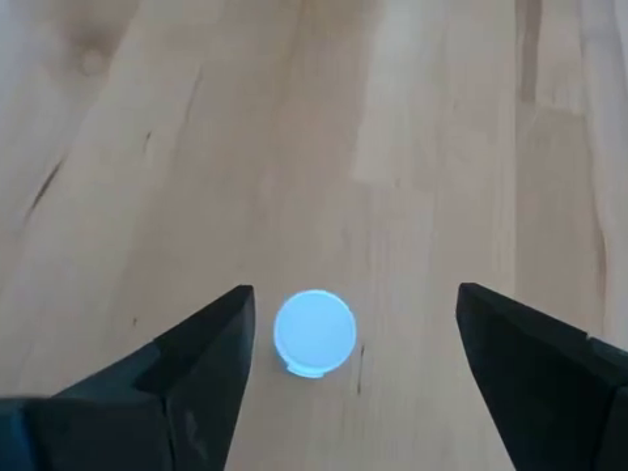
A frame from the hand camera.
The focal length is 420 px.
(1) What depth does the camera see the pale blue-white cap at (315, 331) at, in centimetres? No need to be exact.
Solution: 14
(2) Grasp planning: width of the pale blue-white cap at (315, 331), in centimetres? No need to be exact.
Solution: 3
